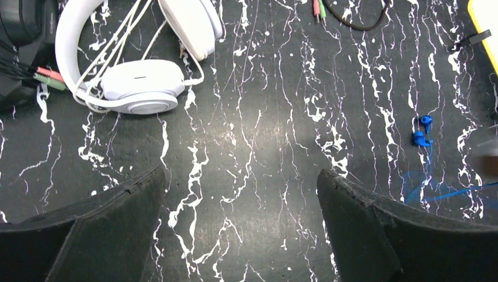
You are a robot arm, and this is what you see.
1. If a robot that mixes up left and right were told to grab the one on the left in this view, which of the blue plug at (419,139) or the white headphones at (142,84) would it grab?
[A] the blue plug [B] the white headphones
A
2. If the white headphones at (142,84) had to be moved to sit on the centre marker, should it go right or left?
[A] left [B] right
B
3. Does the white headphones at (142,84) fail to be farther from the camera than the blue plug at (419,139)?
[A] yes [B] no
A
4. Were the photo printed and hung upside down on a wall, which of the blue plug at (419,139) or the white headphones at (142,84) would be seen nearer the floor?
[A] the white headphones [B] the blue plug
A
